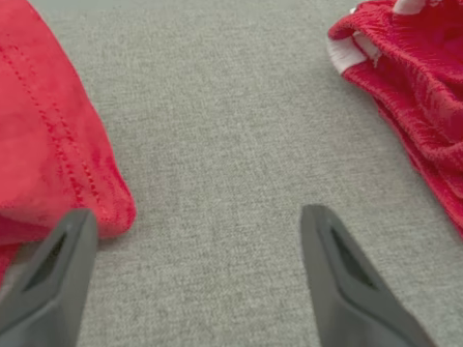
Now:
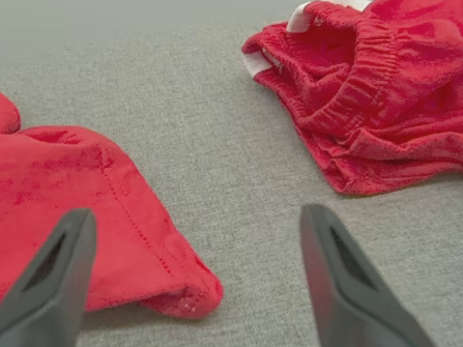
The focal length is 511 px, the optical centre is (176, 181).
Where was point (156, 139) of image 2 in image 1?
[215, 160]
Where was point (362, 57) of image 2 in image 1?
out of view
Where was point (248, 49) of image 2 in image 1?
[337, 33]
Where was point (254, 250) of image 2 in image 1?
out of view
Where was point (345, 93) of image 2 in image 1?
out of view
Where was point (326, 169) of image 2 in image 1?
out of view
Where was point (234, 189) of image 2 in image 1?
hidden
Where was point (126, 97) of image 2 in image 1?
[169, 93]
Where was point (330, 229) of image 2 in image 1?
on the gripper
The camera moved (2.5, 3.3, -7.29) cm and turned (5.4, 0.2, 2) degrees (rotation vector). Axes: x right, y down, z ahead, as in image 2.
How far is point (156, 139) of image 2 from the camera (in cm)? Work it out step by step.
Match in image 1: (215, 160)
Lens distortion: small
Without the rotation = (215, 160) rotated by (-5.4, -0.2, -2) degrees = (213, 207)
Shift in y = 207 - 139 = 68 px
Pixels from centre = 207 - 181 = 26 px
Depth = (focal length · move down - pixels from centre · move ahead) / shift = (511 · 3.3 - 26 · (-7.29)) / 68 = (1686.3 - (-189.54)) / 68 = 1875.84 / 68 = 27.6 cm
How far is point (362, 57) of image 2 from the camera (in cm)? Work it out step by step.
Match in image 1: out of view, so can't triangulate
Depth ≈ 21.6 cm
